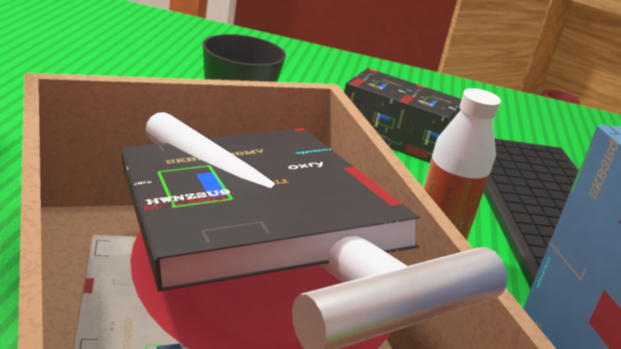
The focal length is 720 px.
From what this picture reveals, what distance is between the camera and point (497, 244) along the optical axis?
68.8 centimetres

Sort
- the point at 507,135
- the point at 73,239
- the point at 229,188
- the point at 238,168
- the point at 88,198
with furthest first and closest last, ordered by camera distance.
the point at 507,135 > the point at 88,198 > the point at 73,239 > the point at 238,168 > the point at 229,188

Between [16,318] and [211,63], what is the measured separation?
0.343m

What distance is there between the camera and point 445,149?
0.594 metres

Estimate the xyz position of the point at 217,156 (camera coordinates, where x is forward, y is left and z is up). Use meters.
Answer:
(0.481, 0.062, 0.012)

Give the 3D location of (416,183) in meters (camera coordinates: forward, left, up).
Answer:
(0.508, -0.075, -0.007)

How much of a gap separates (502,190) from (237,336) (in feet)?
1.398

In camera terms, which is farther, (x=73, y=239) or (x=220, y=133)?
(x=220, y=133)

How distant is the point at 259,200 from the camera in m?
0.410

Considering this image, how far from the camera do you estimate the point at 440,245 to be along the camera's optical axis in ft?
1.522

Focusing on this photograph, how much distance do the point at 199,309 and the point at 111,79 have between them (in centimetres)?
23.9

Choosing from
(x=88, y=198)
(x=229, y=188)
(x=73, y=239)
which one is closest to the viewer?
(x=229, y=188)

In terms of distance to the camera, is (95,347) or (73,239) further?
(73,239)

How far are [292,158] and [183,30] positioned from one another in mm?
630

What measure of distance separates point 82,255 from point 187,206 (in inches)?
7.68

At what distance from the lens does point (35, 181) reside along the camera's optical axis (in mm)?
428

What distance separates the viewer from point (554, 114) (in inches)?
40.06

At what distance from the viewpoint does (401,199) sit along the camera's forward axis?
0.513 m

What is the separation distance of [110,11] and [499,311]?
2.759 feet

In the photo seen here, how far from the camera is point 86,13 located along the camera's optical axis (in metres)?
1.046

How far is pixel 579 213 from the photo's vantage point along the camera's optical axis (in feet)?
1.278

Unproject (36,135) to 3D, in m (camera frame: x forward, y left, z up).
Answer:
(0.475, 0.180, 0.026)

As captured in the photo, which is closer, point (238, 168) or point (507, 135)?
point (238, 168)
